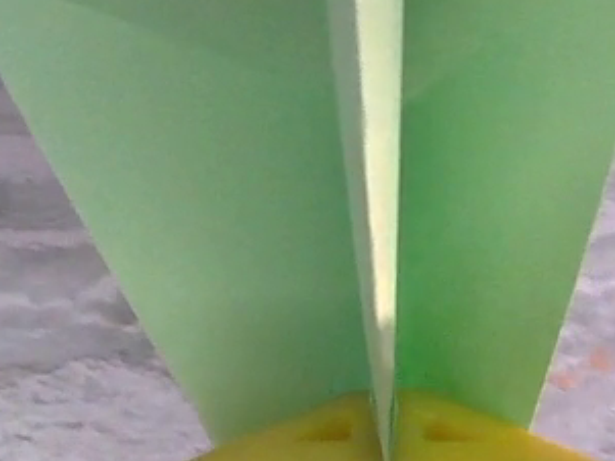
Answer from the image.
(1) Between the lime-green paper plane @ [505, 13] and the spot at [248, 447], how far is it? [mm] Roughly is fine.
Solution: 47
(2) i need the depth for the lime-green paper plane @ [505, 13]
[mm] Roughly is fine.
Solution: 67
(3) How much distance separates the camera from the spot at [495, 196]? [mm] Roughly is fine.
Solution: 76
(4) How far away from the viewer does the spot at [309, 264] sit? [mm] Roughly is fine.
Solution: 80
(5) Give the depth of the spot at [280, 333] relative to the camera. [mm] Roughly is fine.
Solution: 87
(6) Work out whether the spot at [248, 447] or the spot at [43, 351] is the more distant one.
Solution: spot at [43, 351]
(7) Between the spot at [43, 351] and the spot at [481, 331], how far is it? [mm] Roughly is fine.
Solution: 79
